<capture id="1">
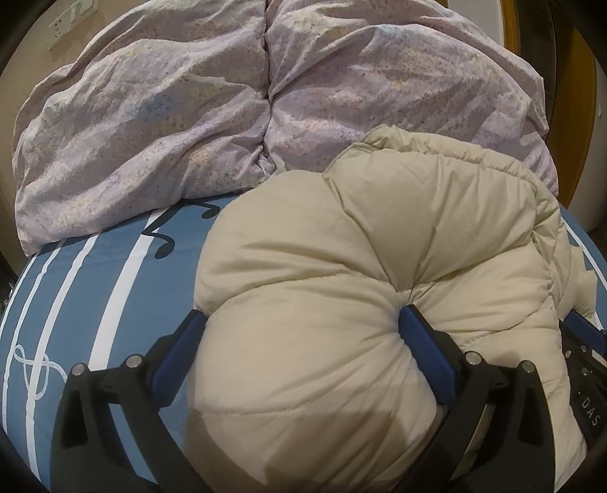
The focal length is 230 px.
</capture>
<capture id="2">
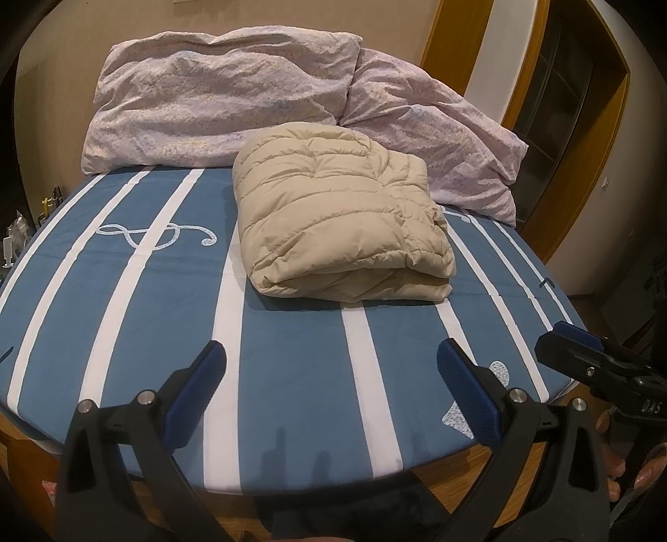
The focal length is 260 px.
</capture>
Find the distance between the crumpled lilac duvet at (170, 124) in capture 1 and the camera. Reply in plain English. Maybe 22.7 cm.
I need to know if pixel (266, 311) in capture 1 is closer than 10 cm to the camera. yes
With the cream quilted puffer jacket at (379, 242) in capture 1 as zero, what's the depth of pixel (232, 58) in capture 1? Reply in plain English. Pixel (232, 58) in capture 1 is 10.8 cm farther back.
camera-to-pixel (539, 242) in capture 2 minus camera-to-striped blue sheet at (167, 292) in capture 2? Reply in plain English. Roughly 108.3 cm.
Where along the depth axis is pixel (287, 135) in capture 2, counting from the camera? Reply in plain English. Looks like 34.2 cm.
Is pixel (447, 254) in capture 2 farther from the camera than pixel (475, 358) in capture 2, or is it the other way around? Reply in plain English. That would be pixel (447, 254) in capture 2.
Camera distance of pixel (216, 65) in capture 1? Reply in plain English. About 20.2 cm from the camera.
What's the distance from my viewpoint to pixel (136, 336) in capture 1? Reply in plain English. I'd say 14.5 cm.
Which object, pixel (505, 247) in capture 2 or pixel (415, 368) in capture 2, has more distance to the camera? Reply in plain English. Pixel (505, 247) in capture 2 is further away.
